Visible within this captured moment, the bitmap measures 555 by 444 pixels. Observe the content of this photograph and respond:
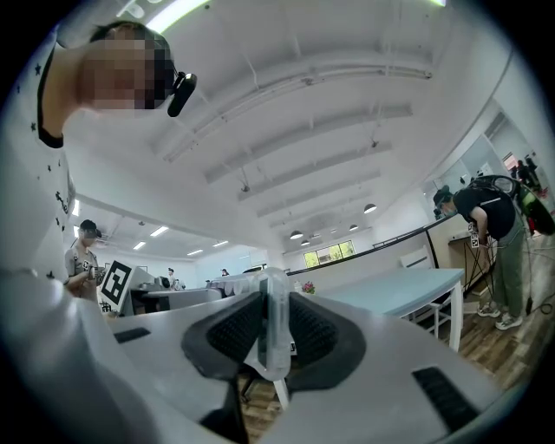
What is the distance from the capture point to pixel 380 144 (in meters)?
3.01

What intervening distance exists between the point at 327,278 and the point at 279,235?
5.54 meters

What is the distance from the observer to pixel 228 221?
362.5cm

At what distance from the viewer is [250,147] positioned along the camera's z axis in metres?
2.54

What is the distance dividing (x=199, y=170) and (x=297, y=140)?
229.1cm

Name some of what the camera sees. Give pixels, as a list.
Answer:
- calculator (276, 334)

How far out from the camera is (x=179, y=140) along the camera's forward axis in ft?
5.35

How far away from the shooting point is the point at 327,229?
6.10 metres

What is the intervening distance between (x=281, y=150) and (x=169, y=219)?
282.1cm

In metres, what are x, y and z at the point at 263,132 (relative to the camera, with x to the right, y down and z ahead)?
(-0.286, -1.857, 2.267)

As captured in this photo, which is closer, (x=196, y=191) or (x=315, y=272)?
(x=315, y=272)

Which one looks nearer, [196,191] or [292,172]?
[196,191]

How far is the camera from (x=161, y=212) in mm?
1854

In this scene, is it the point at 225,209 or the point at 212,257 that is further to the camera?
the point at 212,257

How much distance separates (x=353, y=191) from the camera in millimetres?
5110

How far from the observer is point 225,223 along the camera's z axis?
350.7 centimetres

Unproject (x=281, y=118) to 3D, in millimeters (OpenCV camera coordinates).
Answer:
(70, -2026, 2063)

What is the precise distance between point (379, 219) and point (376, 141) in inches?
180.08
